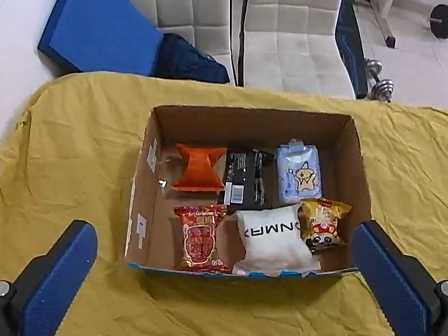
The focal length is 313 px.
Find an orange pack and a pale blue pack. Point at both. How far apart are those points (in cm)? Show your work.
Orange pack: at (198, 174), depth ≈ 48.7 cm
Pale blue pack: at (298, 174), depth ≈ 49.9 cm
Difference in the image plane ≈ 16.2 cm
Depth difference = 49.9 - 48.7 = 1.2 cm
Total distance = √(difference in the image plane² + depth difference²) = √(16.2² + 1.2²) = 16.2 cm
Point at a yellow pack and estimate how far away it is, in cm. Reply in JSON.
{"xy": [322, 223], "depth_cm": 44.8}
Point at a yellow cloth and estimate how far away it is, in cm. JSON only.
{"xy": [221, 335], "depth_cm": 39.3}
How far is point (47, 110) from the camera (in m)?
0.559
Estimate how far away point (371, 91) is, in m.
1.570
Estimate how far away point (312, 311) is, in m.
0.416
